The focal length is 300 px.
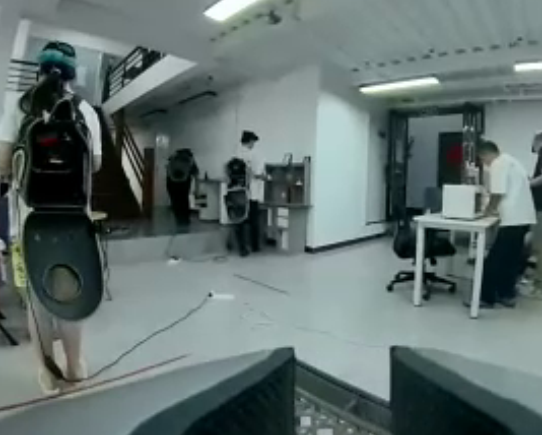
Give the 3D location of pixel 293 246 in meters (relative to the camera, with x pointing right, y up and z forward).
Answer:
(0.312, -0.425, 4.408)

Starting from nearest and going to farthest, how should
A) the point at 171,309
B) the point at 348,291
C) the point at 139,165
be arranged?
1. the point at 171,309
2. the point at 348,291
3. the point at 139,165

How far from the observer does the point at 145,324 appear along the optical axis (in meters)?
2.185

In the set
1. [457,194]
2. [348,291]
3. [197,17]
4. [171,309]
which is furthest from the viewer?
[197,17]

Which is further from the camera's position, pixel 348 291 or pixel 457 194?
pixel 348 291

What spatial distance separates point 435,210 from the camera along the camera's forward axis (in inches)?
93.64

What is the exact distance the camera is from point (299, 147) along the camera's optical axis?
172.68 inches

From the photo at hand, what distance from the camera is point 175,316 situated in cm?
233.7

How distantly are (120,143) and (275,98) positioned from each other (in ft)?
12.297

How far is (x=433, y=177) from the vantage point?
5.130 meters

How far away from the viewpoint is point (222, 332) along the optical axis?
6.914 feet

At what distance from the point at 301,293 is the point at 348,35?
9.864 ft

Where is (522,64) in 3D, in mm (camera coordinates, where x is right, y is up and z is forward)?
(2696, 1731, 2400)

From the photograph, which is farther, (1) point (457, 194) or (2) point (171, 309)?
(2) point (171, 309)

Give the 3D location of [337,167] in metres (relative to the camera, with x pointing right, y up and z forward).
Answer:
(1.001, 0.761, 4.530)

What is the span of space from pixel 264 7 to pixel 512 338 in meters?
3.748

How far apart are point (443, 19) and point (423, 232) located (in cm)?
233.2

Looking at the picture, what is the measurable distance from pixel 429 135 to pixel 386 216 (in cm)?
177.4

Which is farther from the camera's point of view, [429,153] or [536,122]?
[429,153]

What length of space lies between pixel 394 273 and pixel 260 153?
2.797 metres

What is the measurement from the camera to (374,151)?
5064 millimetres

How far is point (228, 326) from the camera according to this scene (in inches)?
86.59

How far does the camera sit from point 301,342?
1918 millimetres
